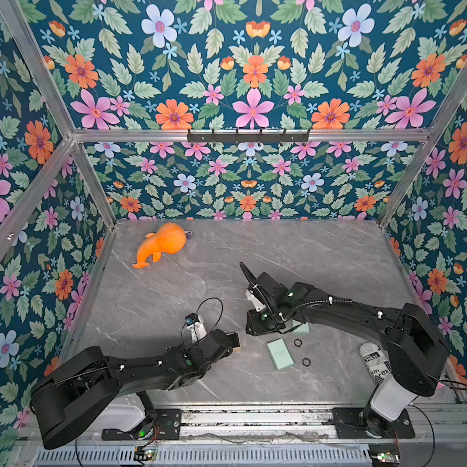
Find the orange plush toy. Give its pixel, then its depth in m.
(171, 238), 1.083 m
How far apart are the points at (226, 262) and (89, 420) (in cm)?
71.6
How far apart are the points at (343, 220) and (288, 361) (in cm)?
70.0
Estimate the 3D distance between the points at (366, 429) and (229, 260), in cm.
66.2
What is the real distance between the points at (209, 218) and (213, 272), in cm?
29.4
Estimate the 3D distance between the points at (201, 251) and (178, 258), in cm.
9.3
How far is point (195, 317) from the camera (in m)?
0.796
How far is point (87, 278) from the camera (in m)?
1.099
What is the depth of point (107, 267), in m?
1.087
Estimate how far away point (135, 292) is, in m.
1.014
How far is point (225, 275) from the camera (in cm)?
106.0
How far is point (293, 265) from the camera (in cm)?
108.3
